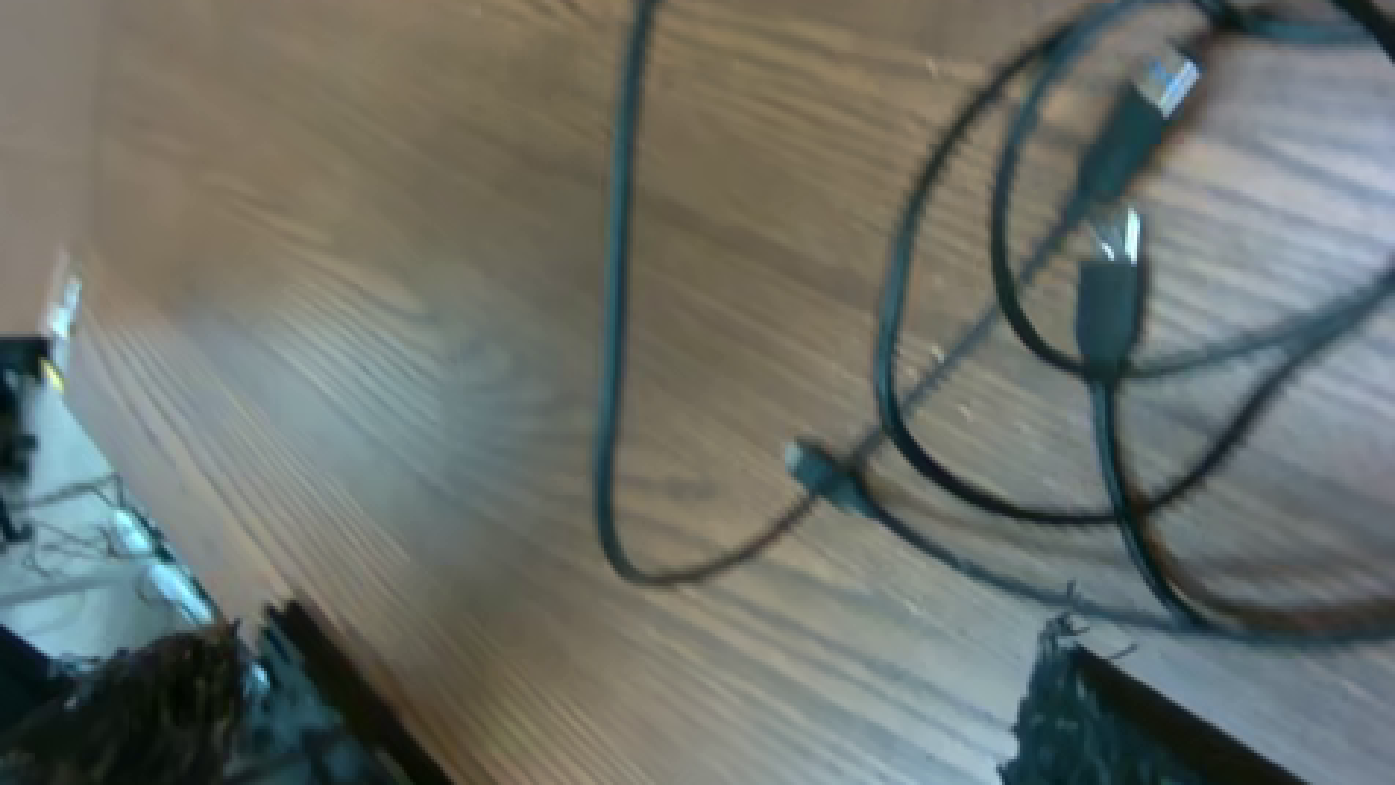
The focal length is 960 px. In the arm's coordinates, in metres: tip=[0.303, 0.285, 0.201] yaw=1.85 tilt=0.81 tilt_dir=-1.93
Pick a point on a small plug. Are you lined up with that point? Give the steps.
Small plug: pixel (1109, 300)
Spot straight below the gripper: (1139, 481)
Gap right in the image ≈ -0.006 m
Gap up in the image ≈ 0.049 m
Image right, in the arm's axes = (cos(yaw), sin(yaw)) = (cos(1.85), sin(1.85)) = (-0.276, 0.961)
Image up, in the arm's axes = (-sin(yaw), cos(yaw)) = (-0.961, -0.276)
Move = gap right × image right + gap up × image up = -0.006 × (-0.276, 0.961) + 0.049 × (-0.961, -0.276) = (-0.045, -0.019) m
New position = tip + move = (0.303, 0.285) + (-0.045, -0.019) = (0.258, 0.266) m
Distance to move = √((-0.045)² + (-0.019)²) = 0.049 m
Lined up (within 0.02 m)? 0.049 ≥ 0.02, so no
